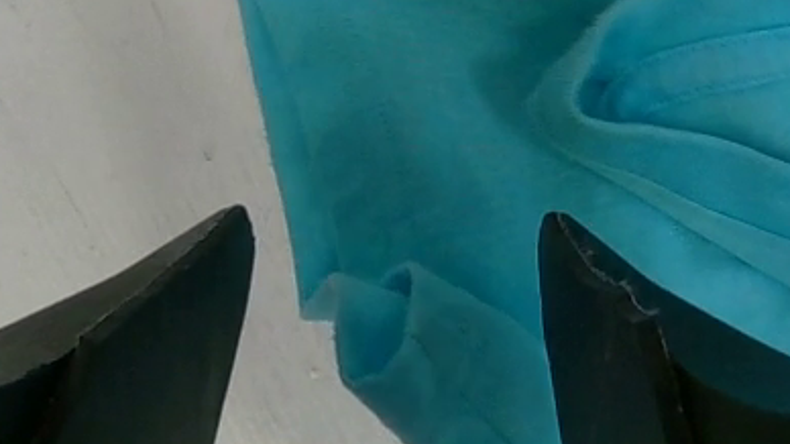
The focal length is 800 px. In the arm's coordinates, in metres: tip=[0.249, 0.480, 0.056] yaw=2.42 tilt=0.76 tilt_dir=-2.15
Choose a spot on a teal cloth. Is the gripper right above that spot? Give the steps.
Teal cloth: pixel (758, 35)
Spot straight below the gripper: (417, 194)
Offset right in the picture ≈ 0.065 m
Offset up in the picture ≈ 0.036 m
Picture right, in the arm's axes = (cos(yaw), sin(yaw)) = (cos(2.42), sin(2.42)) = (-0.751, 0.661)
Picture up, in the arm's axes = (-sin(yaw), cos(yaw)) = (-0.661, -0.751)
Move = offset right * picture right + offset up * picture up = 0.065 * (-0.751, 0.661) + 0.036 * (-0.661, -0.751) = (-0.073, 0.016) m
Goal = tip + move = (0.249, 0.480) + (-0.073, 0.016) = (0.176, 0.496) m
Distance to move = sqrt((-0.073)^2 + 0.016^2) = 0.075 m
Lined up (within 0.02 m)? 0.075 >= 0.02, so no
